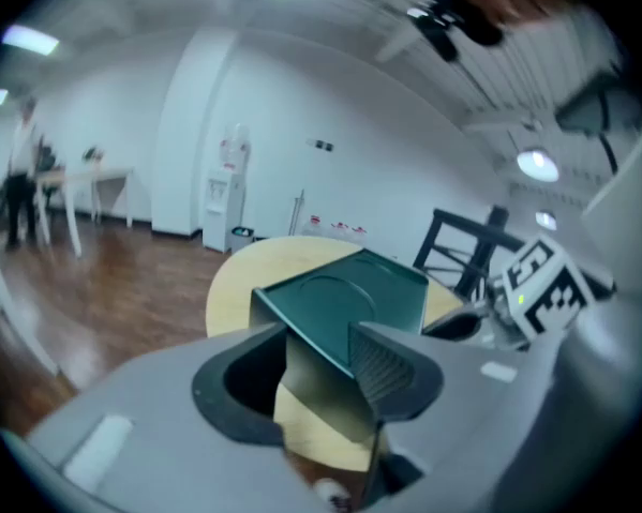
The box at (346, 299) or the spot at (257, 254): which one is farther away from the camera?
the spot at (257, 254)
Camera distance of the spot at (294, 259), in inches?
approximately 14 in
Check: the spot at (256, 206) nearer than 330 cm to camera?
yep
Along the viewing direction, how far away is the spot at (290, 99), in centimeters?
approximately 127 cm
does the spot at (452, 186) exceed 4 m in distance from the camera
nope
